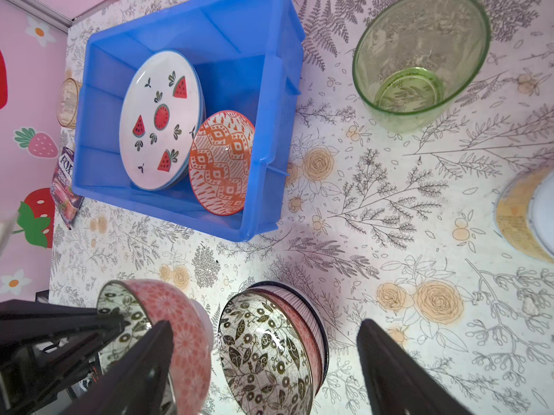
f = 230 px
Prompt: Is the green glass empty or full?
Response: It looks empty.

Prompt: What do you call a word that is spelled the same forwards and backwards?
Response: It is called a palindrome, and "level" is one example.

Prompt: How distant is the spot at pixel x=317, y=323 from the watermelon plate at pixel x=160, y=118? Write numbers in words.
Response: Fourteen inches.

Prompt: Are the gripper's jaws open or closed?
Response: The gripper is open, with its two dark jaws spread well apart.

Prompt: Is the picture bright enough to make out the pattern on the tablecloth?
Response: Yes, the light is good enough to see the printed flowers and leaves clearly.

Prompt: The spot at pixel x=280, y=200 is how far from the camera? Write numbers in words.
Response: Twelve inches.

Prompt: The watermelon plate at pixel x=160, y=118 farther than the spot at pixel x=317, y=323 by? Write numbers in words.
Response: Five inches.

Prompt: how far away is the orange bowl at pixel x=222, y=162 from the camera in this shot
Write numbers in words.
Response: Thirteen inches.

